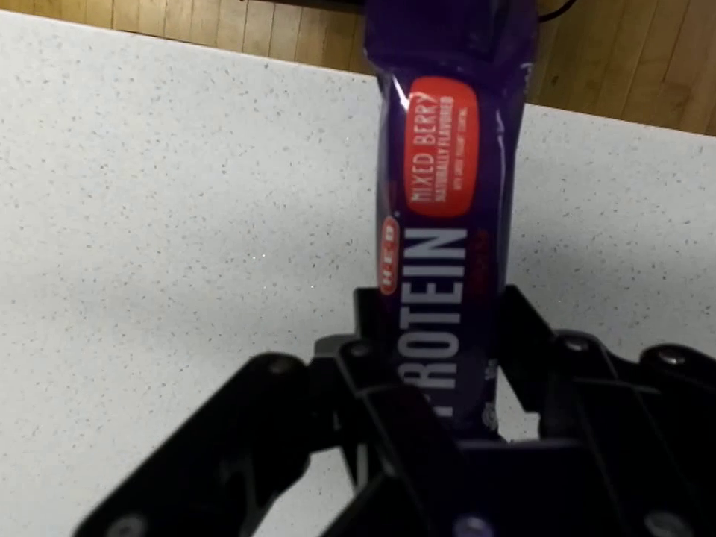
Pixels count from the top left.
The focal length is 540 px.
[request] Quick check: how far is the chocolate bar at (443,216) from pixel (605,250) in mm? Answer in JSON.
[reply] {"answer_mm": 275}
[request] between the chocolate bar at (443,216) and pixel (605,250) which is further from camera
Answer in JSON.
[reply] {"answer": "pixel (605,250)"}
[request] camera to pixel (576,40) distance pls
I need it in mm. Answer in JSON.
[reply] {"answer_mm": 1138}
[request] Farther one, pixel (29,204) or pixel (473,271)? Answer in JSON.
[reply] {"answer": "pixel (29,204)"}
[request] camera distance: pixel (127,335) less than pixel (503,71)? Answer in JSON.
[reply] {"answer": false}
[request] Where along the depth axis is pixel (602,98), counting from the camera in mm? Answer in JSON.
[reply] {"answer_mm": 1169}
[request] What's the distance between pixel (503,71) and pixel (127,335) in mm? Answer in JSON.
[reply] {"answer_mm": 365}
